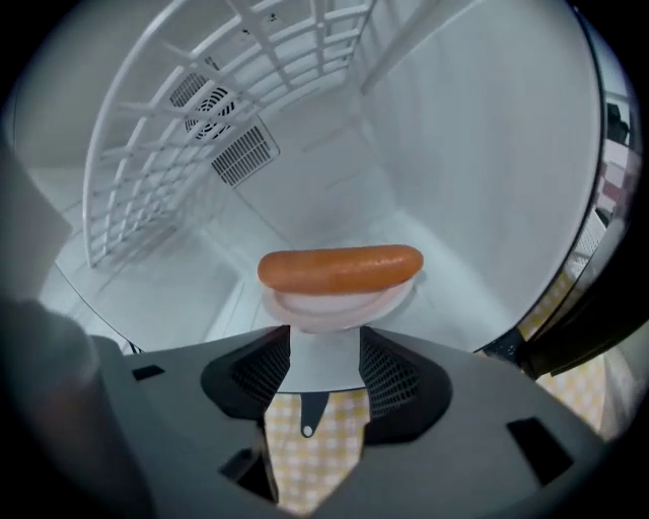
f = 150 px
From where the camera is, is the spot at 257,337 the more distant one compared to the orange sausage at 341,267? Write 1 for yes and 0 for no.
0

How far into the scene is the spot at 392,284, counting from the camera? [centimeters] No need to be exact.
13cm from the camera.

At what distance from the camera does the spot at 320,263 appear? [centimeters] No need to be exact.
Around 14cm.

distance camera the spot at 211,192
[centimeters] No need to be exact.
The camera is 18cm from the spot at 211,192.

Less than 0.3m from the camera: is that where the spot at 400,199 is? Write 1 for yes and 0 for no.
1

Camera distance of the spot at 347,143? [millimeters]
Estimated at 161mm.

